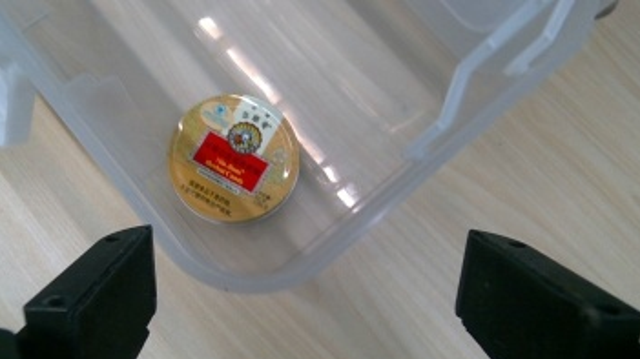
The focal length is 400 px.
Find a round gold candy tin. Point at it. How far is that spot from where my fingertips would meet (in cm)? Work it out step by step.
Where the fingertips would meet: pixel (298, 241), depth ~ 11.2 cm
Round gold candy tin: pixel (234, 152), depth ~ 20.3 cm
Forward = object depth - fingertip depth = 20.3 - 11.2 = 9.1 cm
Right of the fingertips ~ -2.6 cm
Down from the fingertips ~ -4.0 cm
Total distance = sqrt(forward**2 + right**2 + down**2) = sqrt(9.1**2 + (-2.6)**2 + (-4.0)**2) = 10.3 cm
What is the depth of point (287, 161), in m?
0.20
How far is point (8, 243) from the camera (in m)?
0.22
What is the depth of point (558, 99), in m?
0.26
